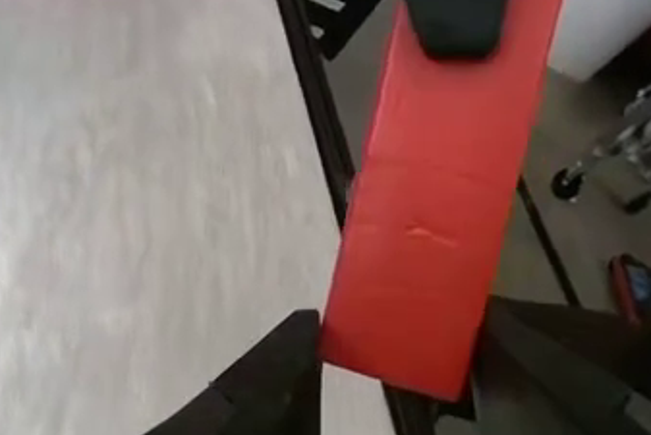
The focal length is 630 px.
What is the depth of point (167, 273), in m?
0.259
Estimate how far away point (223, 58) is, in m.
0.360
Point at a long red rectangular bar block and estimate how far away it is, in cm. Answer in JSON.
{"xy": [454, 107], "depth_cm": 8.7}
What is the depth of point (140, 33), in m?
0.333
